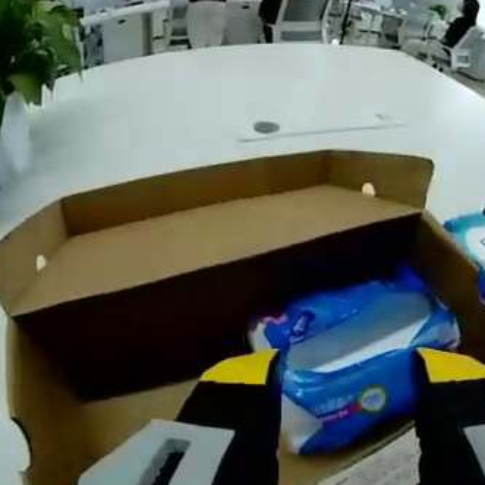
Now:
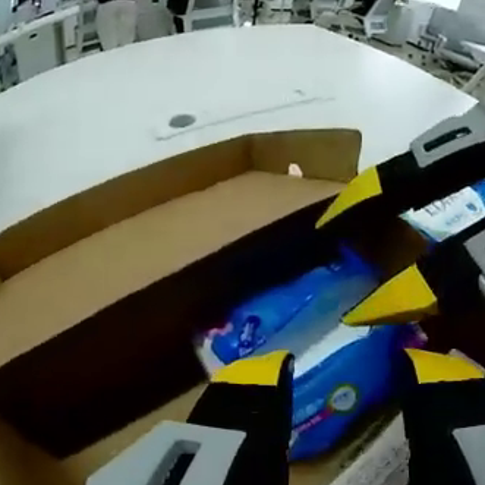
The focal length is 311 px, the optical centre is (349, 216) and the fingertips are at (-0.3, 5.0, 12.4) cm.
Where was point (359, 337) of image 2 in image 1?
[399, 346]
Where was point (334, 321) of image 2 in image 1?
[380, 330]
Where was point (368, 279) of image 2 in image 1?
[420, 297]
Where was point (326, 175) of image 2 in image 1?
[398, 197]
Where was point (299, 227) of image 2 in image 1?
[364, 241]
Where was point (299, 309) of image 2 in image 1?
[352, 313]
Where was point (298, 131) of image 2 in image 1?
[375, 153]
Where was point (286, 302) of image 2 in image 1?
[340, 304]
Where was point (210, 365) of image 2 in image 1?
[258, 347]
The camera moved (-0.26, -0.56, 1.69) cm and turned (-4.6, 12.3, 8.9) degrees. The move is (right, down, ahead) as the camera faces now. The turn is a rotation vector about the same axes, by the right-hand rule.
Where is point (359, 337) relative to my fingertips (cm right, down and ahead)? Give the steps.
In image 1: (399, 346)
Lens distortion: too large to triangulate
Estimated depth ~ 15.8 cm
Right of the camera ~ 0.5 cm
Down from the camera ~ 6.5 cm
Offset = (right, down, depth) - fingertips = (0.5, 6.5, 15.8) - (-0.3, 5.0, 12.4) = (0.8, 1.5, 3.4) cm
If I closed now, would that point be between the fingertips? no
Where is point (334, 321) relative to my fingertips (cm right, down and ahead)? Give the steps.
In image 1: (380, 330)
Lens distortion: too large to triangulate
Estimated depth ~ 16.6 cm
Right of the camera ~ -0.8 cm
Down from the camera ~ 5.9 cm
Offset = (right, down, depth) - fingertips = (-0.8, 5.9, 16.6) - (-0.3, 5.0, 12.4) = (-0.5, 0.9, 4.2) cm
If I closed now, would that point be between the fingertips? no
